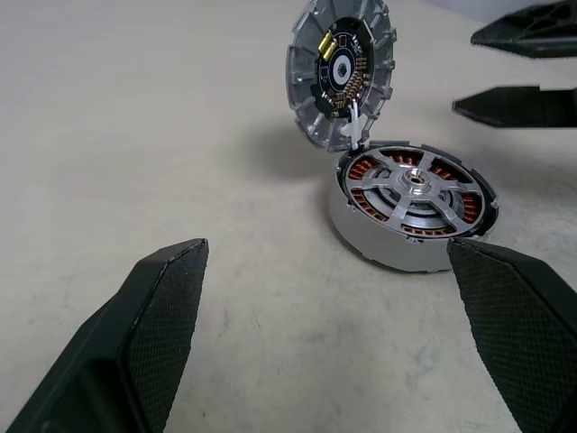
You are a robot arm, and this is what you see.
Guess how far the motor housing @ <410, 219> is from the lens. Tell me briefly. Somewhere near 14.0 cm.
How far into the scene is the lid @ <342, 71>, counting from the camera? Tell me briefly. About 15.0 cm from the camera.
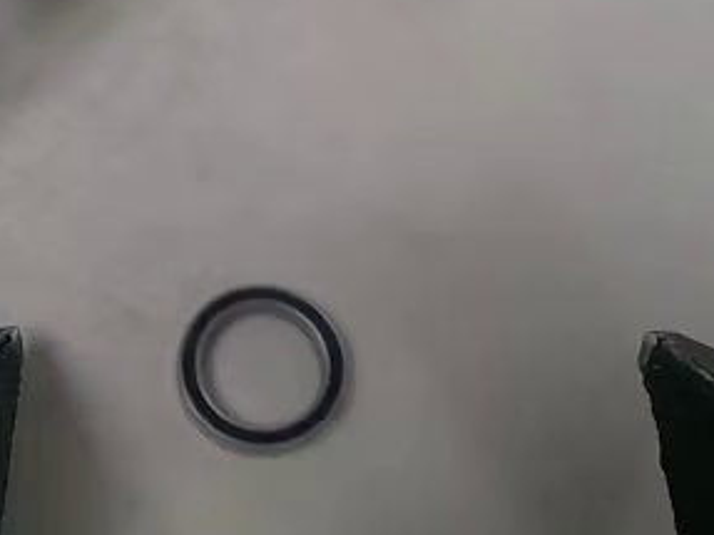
Guess how far point <80, 108> is from the lens. Tell me briefly. Somewhere near 11.8 cm.
How far into the scene is point <115, 177>, counting from the camera? Tell me briefly. About 11.6 cm from the camera.
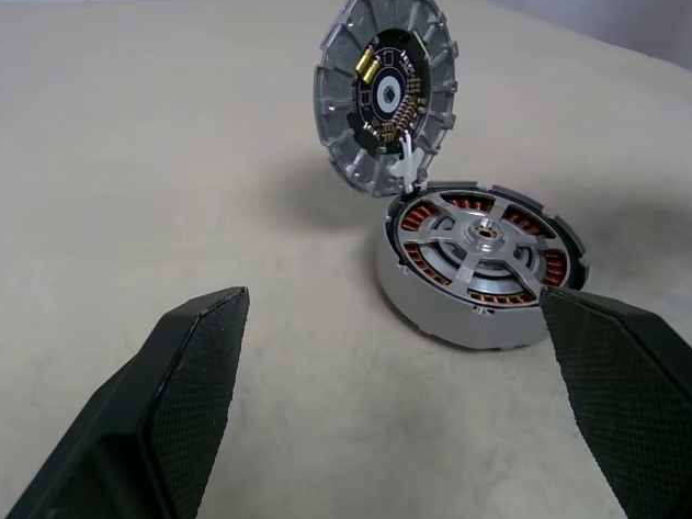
Guess how far point <577, 309> is from the lens. Tell me briefly. Somewhere near 8.5 cm.
How far into the scene is the spoked rotor @ <478, 234>, counting from the camera? Tell me briefly. About 14.5 cm from the camera.
